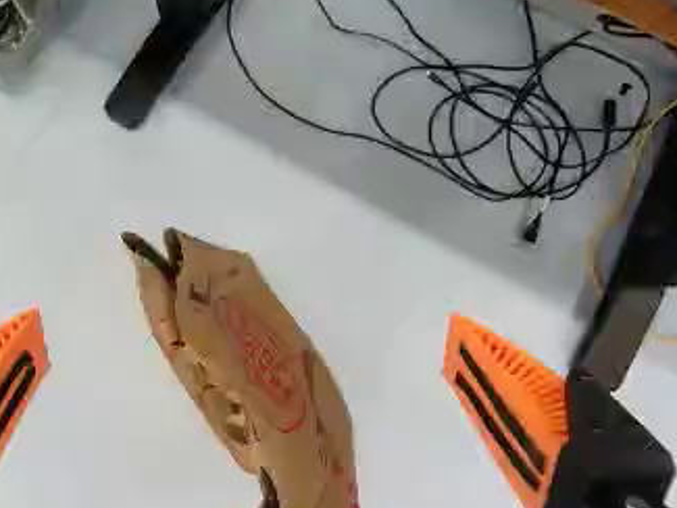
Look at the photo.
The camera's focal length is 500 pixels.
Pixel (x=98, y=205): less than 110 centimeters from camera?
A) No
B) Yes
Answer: B
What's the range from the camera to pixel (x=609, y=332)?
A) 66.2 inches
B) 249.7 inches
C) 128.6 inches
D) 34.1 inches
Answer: D
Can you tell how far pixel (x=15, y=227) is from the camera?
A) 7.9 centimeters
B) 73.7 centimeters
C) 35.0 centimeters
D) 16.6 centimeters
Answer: B
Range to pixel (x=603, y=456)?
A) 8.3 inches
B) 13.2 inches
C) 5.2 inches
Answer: C
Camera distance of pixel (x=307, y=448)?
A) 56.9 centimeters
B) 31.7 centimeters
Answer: A
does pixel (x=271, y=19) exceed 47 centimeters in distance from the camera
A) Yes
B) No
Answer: A
